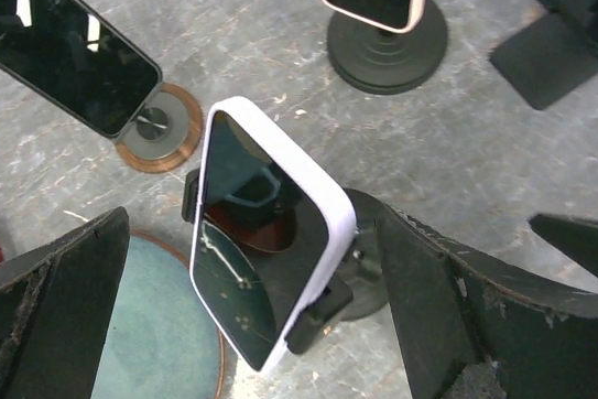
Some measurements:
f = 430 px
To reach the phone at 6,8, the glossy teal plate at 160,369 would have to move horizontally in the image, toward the left.
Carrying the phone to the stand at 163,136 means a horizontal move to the right in the frame.
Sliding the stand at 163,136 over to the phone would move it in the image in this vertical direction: up.
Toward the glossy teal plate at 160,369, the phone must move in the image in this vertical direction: down.
